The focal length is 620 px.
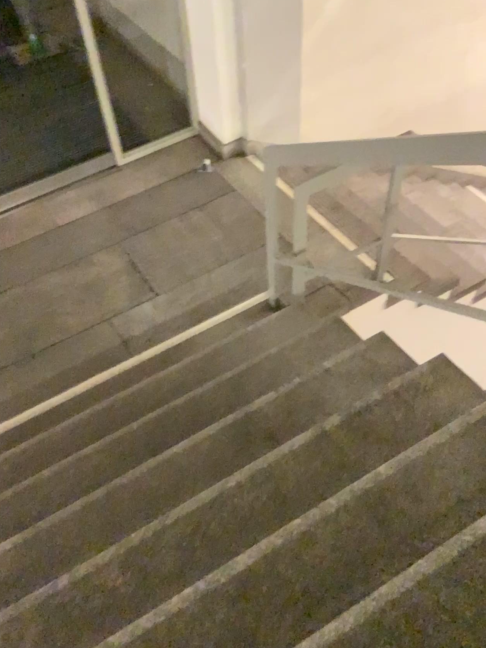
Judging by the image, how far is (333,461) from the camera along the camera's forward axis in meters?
1.94

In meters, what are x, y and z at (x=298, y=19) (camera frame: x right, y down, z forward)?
(0.35, -1.90, 3.87)

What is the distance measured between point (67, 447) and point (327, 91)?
10.4 ft

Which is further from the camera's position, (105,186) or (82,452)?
(105,186)

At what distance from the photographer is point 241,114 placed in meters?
4.17

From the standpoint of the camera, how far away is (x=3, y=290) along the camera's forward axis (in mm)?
3688

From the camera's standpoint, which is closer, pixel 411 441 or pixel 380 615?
pixel 380 615

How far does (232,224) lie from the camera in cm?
396

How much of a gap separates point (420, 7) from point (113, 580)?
14.1 ft

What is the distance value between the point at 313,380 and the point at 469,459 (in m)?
0.79

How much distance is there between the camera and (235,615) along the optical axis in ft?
4.94

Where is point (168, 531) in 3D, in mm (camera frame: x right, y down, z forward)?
(-228, 635, 1872)

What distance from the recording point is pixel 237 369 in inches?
107

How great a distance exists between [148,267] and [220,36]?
1488 millimetres

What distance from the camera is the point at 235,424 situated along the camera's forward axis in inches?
92.3

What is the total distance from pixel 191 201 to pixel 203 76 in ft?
2.68

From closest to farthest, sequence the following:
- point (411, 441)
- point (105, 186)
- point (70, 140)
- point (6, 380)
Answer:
point (411, 441)
point (6, 380)
point (105, 186)
point (70, 140)

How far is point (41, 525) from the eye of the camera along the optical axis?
6.95 ft

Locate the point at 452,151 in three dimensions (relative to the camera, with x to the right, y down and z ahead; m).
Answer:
(0.53, -0.44, 1.58)

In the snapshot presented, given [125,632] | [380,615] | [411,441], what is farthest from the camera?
[411,441]

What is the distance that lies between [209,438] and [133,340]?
1.15m

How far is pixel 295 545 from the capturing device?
5.29 feet

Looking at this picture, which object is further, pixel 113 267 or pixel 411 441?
pixel 113 267
